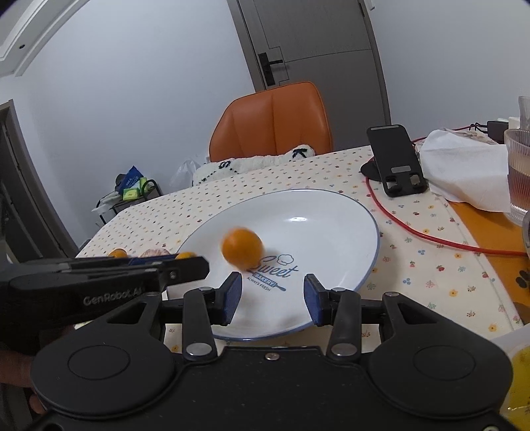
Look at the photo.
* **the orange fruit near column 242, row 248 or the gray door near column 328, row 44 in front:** orange fruit
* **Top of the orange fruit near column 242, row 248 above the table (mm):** 47
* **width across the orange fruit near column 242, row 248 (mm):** 42
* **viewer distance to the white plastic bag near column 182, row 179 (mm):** 1614
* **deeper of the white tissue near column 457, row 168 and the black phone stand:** black phone stand
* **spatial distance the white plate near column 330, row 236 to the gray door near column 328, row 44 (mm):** 1599
